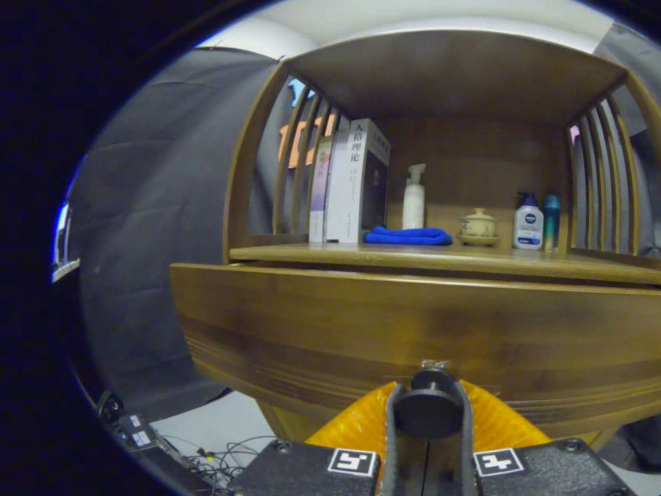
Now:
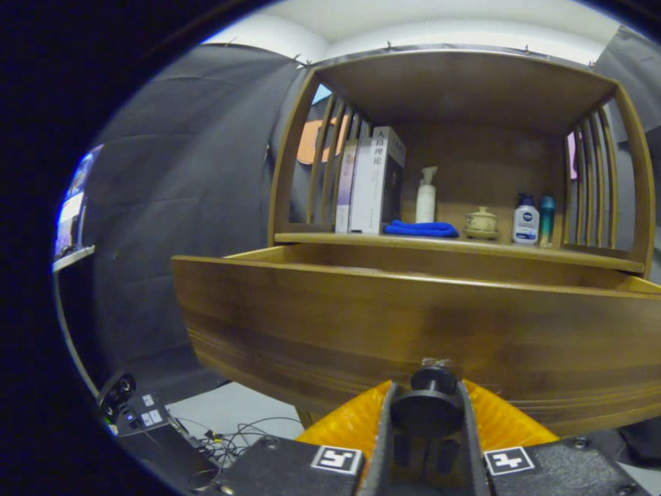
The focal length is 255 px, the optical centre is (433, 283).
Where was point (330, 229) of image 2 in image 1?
[303, 239]
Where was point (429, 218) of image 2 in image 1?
[418, 222]
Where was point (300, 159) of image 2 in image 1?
[285, 163]
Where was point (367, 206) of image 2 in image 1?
[344, 212]
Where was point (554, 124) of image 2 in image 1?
[557, 114]
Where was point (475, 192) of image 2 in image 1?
[469, 192]
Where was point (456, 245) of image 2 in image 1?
[447, 255]
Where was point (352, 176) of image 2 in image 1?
[327, 176]
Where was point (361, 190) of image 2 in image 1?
[337, 192]
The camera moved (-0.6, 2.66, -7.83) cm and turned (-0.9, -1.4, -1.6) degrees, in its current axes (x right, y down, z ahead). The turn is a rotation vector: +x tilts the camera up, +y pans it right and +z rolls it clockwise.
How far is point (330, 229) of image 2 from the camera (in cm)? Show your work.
In image 1: (303, 239)
Lens distortion: too large to triangulate
Estimated depth ≈ 49.2 cm
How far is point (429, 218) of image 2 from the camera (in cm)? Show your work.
In image 1: (418, 222)
Lens distortion: too large to triangulate
Estimated depth ≈ 58.8 cm
